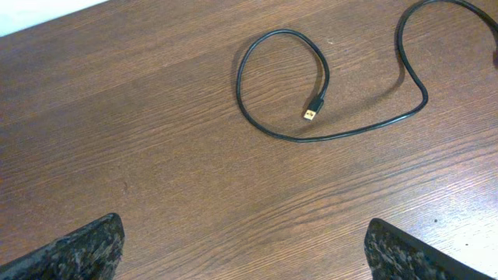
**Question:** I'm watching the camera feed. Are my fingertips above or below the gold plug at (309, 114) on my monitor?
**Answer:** below

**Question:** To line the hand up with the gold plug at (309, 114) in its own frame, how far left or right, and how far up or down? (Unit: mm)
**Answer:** right 79 mm, then down 44 mm

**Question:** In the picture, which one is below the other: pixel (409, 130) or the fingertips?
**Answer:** the fingertips

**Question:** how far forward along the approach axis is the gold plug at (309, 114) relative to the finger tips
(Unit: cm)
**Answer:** about 24.5 cm

